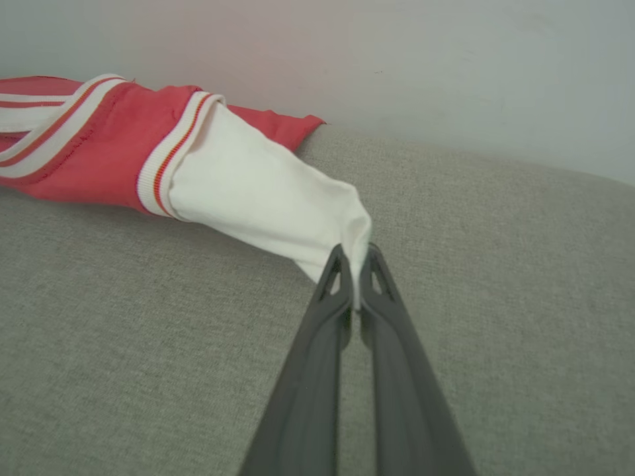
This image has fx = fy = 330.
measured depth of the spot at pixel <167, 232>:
0.209 m.
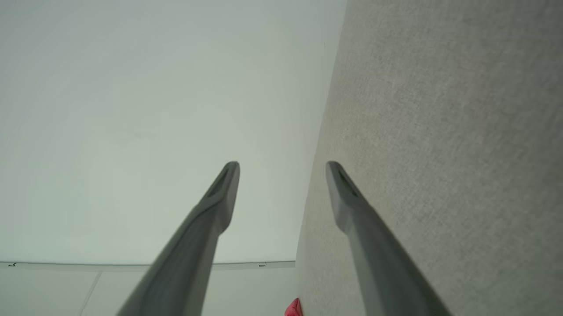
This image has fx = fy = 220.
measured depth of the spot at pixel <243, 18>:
0.492 m.
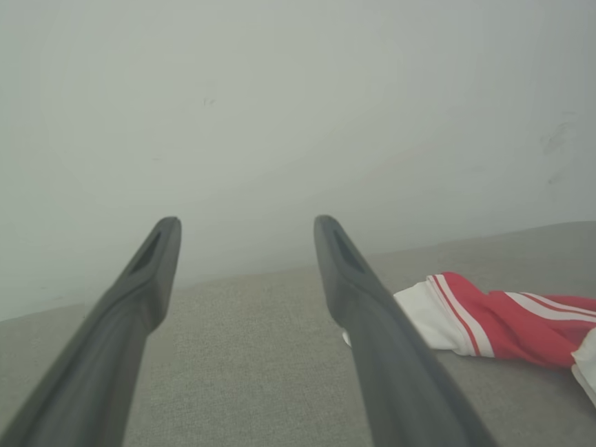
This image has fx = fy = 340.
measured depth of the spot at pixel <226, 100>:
0.563 m.
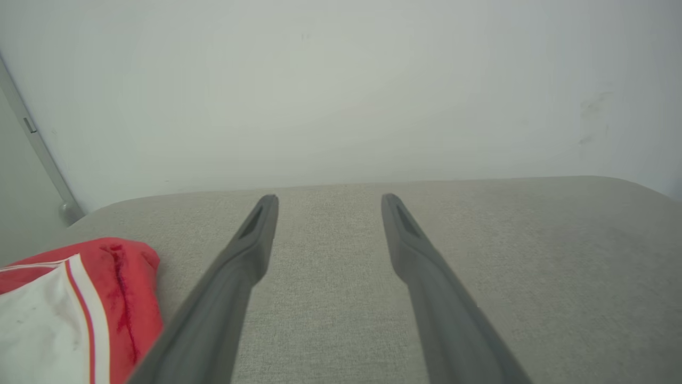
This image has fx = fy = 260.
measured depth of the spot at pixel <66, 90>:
0.540 m.
